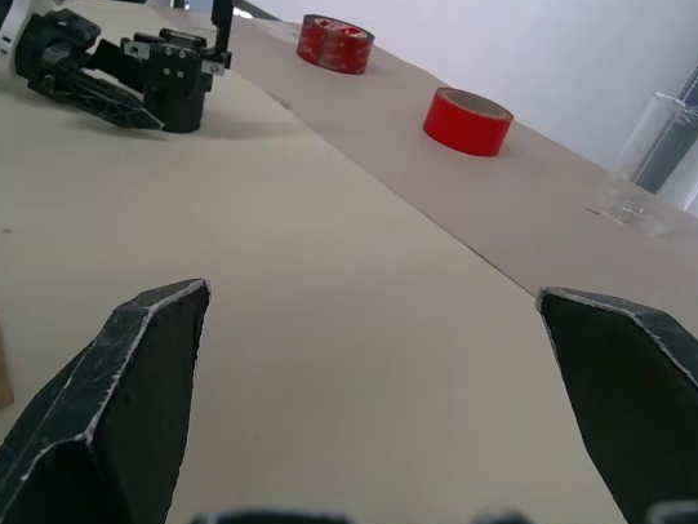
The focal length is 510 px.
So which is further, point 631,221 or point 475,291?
Point 631,221, by depth.
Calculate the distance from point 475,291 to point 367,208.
About 10.4 cm apart.
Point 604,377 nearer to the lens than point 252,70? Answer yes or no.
yes
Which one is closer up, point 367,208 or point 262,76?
Going with point 367,208.
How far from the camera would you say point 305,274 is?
29.1 cm from the camera.
